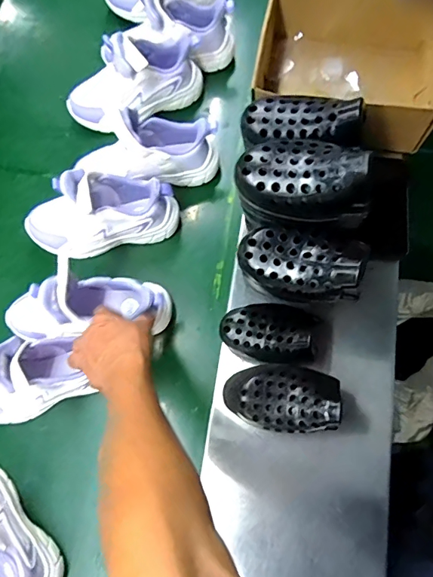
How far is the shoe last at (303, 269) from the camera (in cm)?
45.7
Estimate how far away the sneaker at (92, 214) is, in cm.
62.9
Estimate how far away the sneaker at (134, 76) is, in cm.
70.1
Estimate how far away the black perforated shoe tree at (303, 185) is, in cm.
46.0
